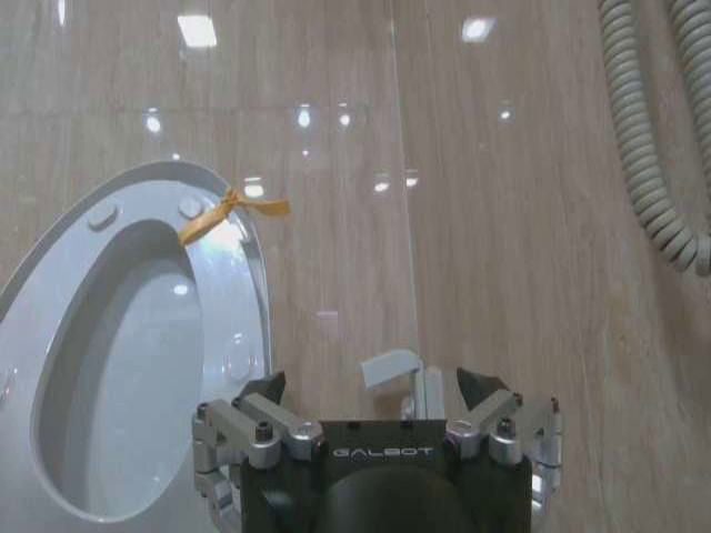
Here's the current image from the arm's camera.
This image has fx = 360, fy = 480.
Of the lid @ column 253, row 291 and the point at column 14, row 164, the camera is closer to the lid @ column 253, row 291.
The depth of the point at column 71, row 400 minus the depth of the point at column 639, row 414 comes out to 26.0 centimeters.
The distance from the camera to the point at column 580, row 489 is 28.5 centimeters.
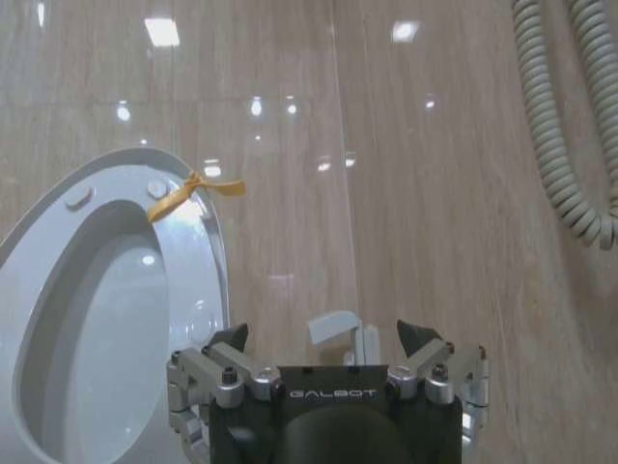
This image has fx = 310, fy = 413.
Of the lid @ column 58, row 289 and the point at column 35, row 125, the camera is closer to the lid @ column 58, row 289.
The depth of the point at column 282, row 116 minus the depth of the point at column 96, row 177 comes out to 36.2 centimeters.
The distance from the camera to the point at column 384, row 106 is 57.4 centimeters.
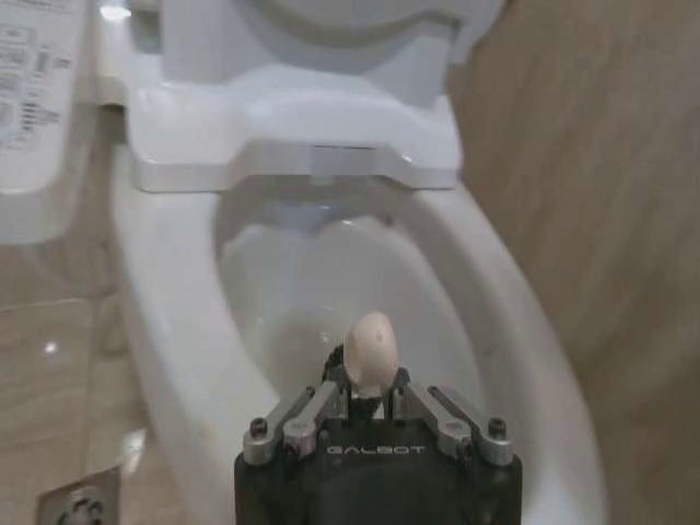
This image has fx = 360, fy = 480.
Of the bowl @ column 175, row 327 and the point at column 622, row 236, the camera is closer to the bowl @ column 175, row 327.
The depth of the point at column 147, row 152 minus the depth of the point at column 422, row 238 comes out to -13.0 centimeters.
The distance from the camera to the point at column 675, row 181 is 47.2 centimeters.
